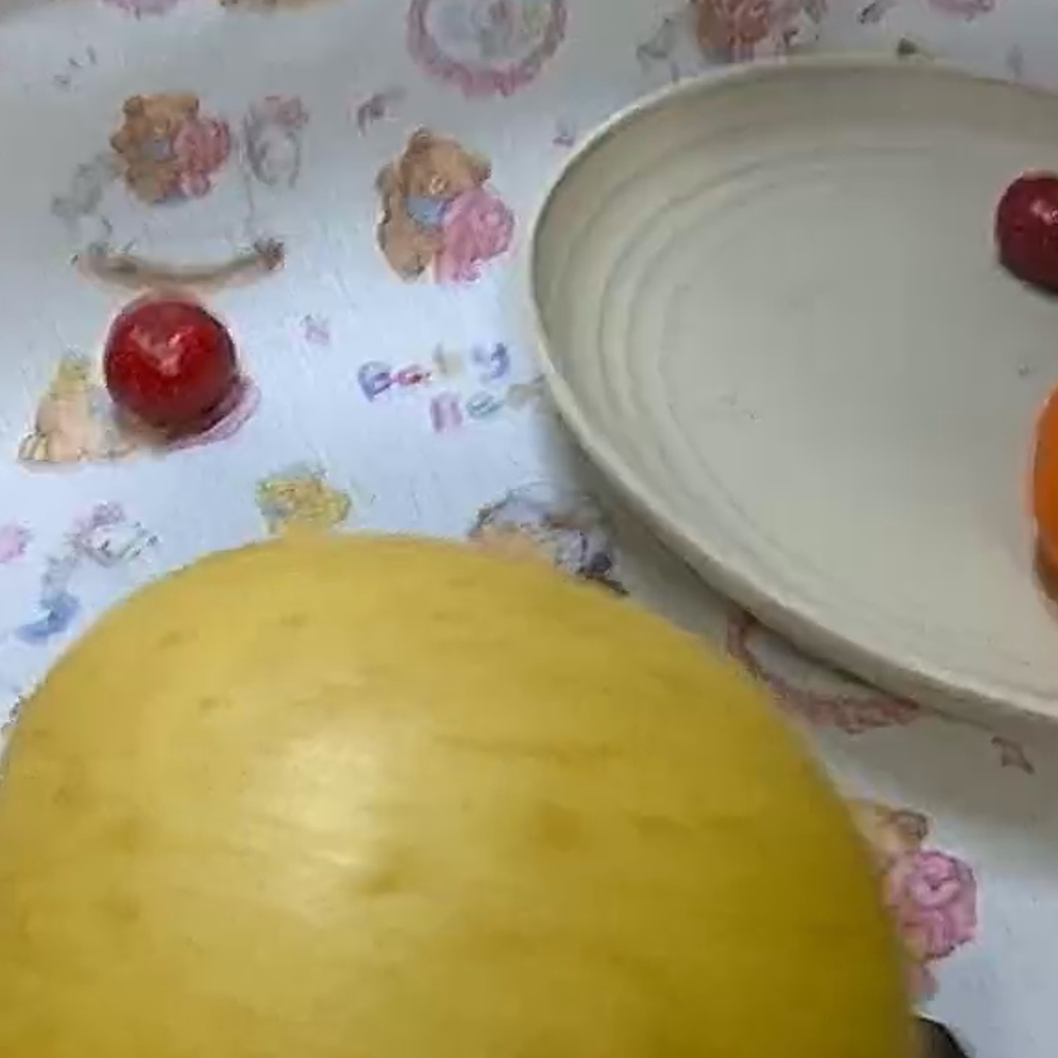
> quick one: does the red cherry tomato at (172,364) move right or left to get to the cream plate at (789,338)?
Right
> Please say whether the red cherry tomato at (172,364) is narrow enough for gripper fingers that open to 10 mm. True or false?
False
